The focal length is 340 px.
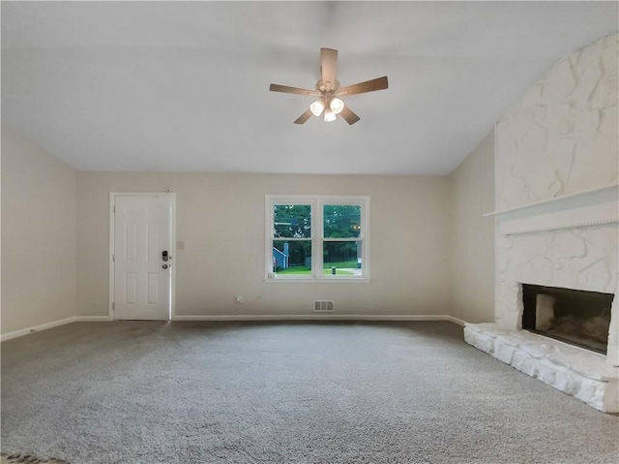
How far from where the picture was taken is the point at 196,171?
17.7 ft

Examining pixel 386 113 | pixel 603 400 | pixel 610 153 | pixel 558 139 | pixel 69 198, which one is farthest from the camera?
pixel 69 198

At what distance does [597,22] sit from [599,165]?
1151 mm

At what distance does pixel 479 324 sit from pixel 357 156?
9.05 ft

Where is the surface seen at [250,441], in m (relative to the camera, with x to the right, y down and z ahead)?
(-0.33, 1.20, 1.92)

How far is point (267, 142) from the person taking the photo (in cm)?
463

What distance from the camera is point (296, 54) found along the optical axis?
3148 millimetres

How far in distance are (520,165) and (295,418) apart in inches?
140

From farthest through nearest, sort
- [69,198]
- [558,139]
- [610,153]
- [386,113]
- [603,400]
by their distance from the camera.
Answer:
[69,198] → [386,113] → [558,139] → [610,153] → [603,400]

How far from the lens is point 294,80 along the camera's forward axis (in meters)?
3.48

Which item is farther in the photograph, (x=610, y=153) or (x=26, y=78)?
(x=26, y=78)

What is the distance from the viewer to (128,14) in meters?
2.69

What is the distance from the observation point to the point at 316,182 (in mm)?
5500

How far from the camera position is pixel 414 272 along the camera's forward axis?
5473 millimetres

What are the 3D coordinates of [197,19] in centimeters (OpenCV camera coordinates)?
(-91, -173, 275)

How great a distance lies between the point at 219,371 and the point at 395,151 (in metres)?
3.66

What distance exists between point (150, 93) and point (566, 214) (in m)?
4.35

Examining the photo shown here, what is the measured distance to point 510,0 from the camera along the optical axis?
101 inches

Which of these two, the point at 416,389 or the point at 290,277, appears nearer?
the point at 416,389

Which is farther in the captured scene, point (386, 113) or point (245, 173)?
point (245, 173)

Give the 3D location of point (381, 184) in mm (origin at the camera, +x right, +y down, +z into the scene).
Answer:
(1186, -780, 5531)

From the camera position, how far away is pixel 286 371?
10.0 feet

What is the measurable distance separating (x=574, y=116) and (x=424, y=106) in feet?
4.71
